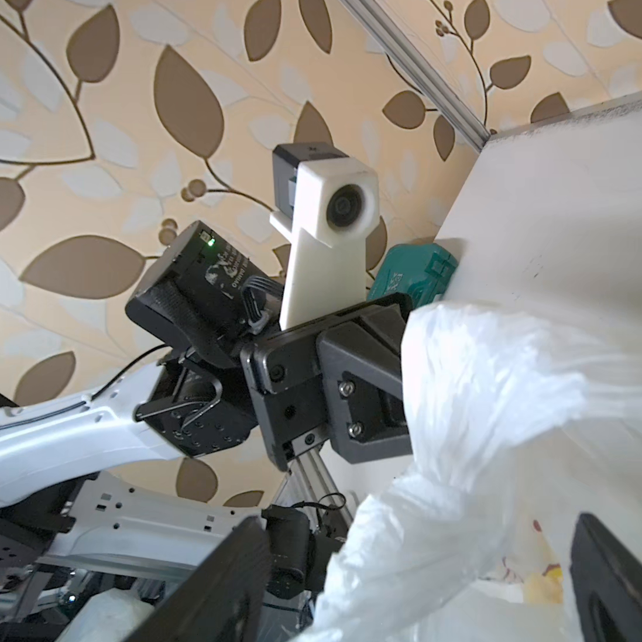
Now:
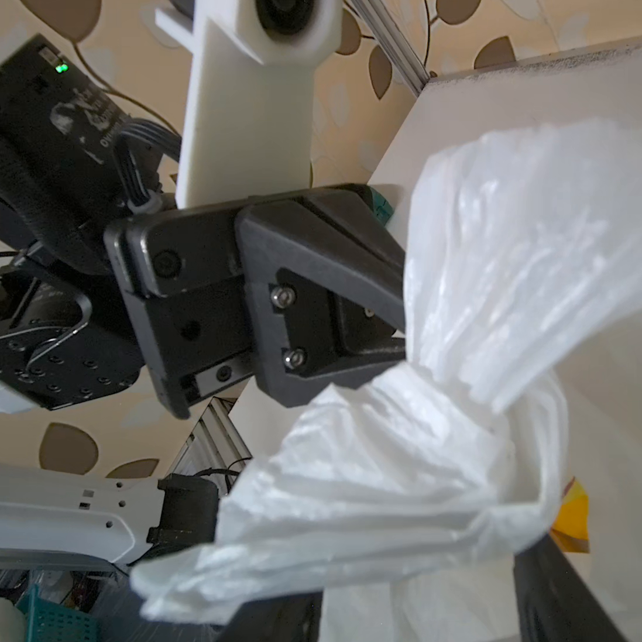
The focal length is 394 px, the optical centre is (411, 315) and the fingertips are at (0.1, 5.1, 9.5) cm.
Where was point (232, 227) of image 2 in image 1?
[314, 344]
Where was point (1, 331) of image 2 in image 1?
[167, 405]
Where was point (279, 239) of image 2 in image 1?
[343, 353]
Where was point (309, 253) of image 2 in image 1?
[361, 362]
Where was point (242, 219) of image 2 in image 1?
[321, 340]
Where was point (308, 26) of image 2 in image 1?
[358, 218]
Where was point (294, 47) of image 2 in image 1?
[350, 232]
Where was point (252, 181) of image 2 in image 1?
[327, 306]
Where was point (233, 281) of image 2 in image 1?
[315, 378]
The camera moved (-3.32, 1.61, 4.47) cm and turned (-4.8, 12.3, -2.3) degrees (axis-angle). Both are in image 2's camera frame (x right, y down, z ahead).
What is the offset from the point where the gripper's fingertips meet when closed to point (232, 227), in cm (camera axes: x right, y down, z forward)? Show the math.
Same point in image 1: (314, 344)
Lens distortion: small, but non-square pixels can throw off triangulation
Depth by eye ≈ 12.8 cm
Right of the camera ≈ -5.9 cm
Down from the camera ≈ -2.7 cm
From the fingertips = (right, down, depth) − fingertips = (-5.9, -2.7, 12.8) − (0.1, 5.1, 9.5) = (-6.0, -7.8, 3.3) cm
Would the fingertips close on that exact spot? no
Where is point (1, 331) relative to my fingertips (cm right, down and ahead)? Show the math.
Same point in image 1: (167, 405)
Lens distortion: small, but non-square pixels can throw off triangulation
Depth by eye ≈ 20.3 cm
Right of the camera = (x − centre x) × depth / focal length = (1 − 411) × 20.3 / 394 = -21.1 cm
Down from the camera = (y − centre y) × depth / focal length = (331 − 315) × 20.3 / 394 = 0.8 cm
From the fingertips = (right, down, depth) − fingertips = (-21.1, 0.8, 20.3) − (0.1, 5.1, 9.5) = (-21.2, -4.3, 10.8) cm
Would the fingertips close on that exact spot? no
